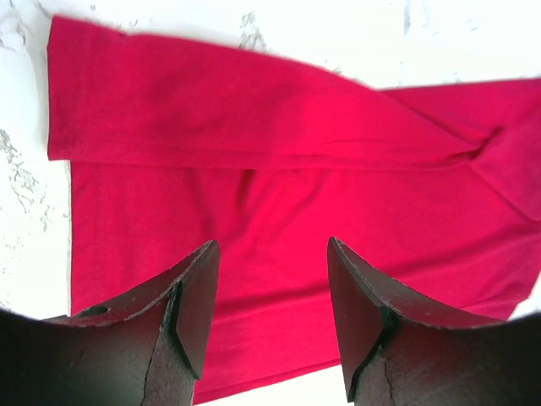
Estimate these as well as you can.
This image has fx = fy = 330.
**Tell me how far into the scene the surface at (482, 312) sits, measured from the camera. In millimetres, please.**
Roughly 470 mm.

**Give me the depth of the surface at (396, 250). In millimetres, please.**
Roughly 380 mm.

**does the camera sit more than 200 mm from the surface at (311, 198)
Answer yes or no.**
Yes.

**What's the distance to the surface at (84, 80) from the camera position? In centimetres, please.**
Roughly 22.1 cm.

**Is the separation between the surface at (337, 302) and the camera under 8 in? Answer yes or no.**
Yes.

